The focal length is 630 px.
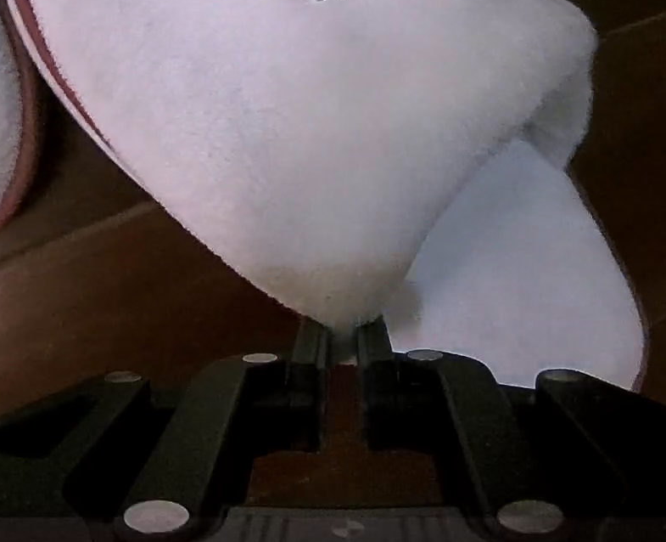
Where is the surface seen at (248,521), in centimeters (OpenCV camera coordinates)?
(-0.9, 2.7, 6.5)

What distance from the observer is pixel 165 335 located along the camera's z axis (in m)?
0.18

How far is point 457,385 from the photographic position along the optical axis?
0.316ft

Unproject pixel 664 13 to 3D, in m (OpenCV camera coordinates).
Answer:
(0.109, -0.082, 0.174)

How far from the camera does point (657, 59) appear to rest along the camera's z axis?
180mm

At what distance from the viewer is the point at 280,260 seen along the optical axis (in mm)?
128

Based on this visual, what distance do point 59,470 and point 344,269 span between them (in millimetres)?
72

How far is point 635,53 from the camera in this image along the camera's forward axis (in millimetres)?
178

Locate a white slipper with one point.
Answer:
(282, 21)

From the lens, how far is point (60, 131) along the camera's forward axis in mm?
158

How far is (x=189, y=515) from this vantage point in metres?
0.07

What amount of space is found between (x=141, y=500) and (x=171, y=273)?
0.11m

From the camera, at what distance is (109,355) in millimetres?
181

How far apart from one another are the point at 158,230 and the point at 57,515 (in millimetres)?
116
